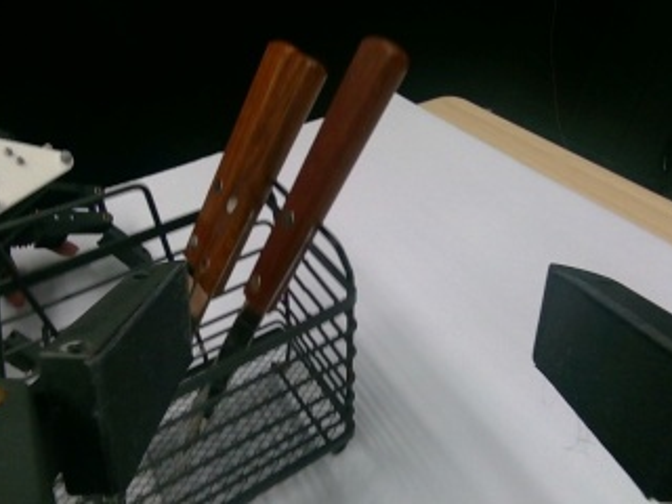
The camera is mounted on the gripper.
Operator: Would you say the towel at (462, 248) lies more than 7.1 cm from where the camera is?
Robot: The camera can't see the towel from here.
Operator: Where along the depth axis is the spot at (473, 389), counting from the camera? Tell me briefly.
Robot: The spot at (473, 389) sits about 27.5 cm away.
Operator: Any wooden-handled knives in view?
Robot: Yes
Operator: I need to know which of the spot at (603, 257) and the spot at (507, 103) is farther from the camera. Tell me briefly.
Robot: My answer is the spot at (507, 103).
